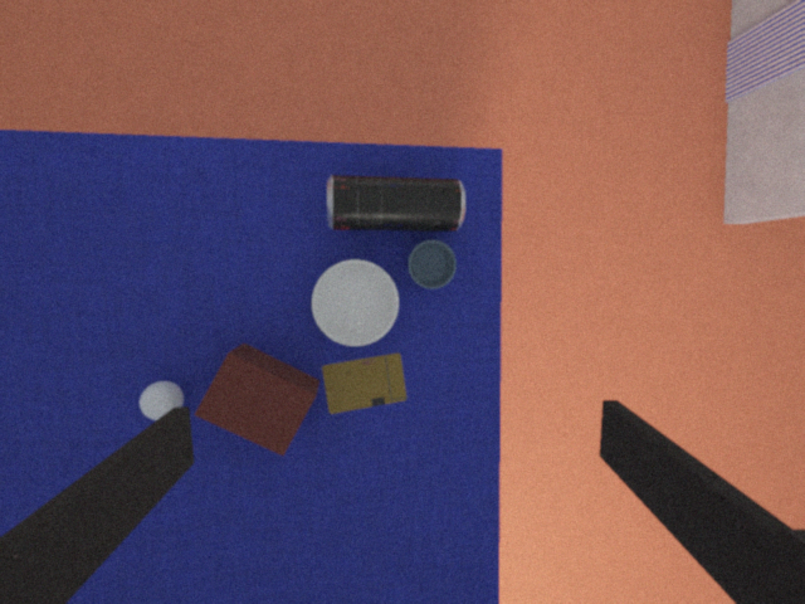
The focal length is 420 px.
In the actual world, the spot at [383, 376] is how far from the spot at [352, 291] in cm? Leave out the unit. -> 9.9
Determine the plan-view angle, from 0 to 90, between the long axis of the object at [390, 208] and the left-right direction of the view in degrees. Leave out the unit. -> 0
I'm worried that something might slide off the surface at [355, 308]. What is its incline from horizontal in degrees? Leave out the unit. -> 0
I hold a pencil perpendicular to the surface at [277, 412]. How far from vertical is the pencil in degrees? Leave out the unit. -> 0
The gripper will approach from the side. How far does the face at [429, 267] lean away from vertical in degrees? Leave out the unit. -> 90
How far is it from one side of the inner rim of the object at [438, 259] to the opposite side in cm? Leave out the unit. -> 4.7
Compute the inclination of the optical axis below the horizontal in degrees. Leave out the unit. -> 82
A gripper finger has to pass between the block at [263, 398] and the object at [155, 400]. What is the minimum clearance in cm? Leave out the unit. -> 2.5
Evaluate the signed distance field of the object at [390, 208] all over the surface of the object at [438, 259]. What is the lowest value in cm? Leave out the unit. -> 0.9
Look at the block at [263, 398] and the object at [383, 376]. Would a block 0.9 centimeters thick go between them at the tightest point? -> No.
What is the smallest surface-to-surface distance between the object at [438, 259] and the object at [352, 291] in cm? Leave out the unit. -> 2.0
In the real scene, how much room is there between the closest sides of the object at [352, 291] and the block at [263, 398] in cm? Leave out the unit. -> 4.8
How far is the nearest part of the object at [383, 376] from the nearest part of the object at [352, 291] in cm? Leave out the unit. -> 2.5
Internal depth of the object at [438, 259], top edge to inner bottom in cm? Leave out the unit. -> 1.7
